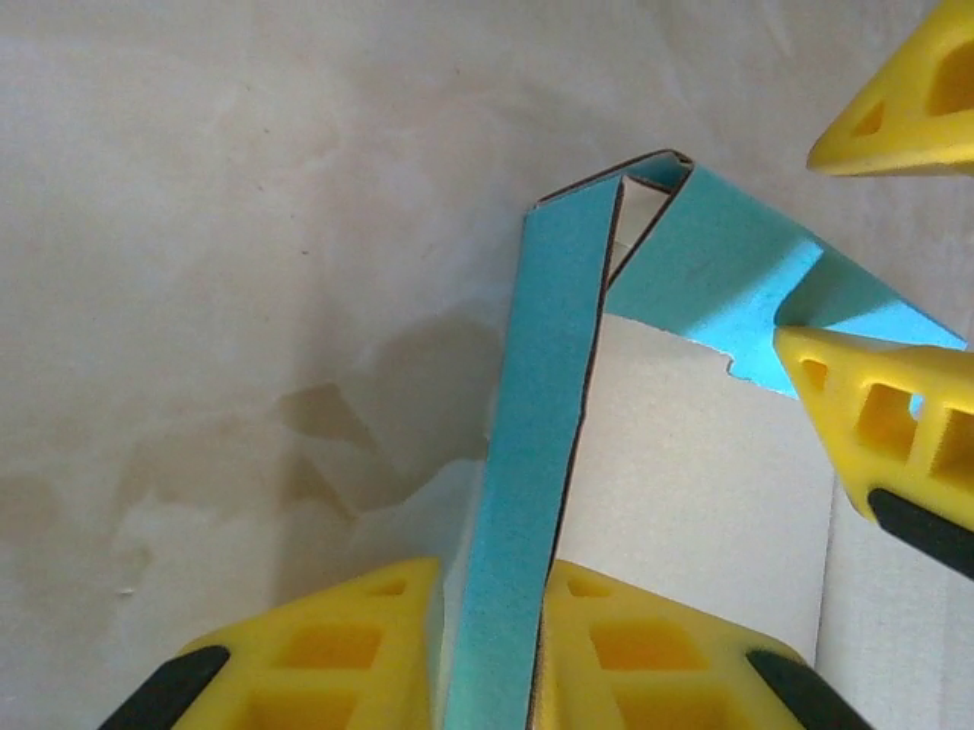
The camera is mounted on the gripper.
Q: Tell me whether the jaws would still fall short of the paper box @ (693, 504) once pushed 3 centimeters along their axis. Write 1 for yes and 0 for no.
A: 1
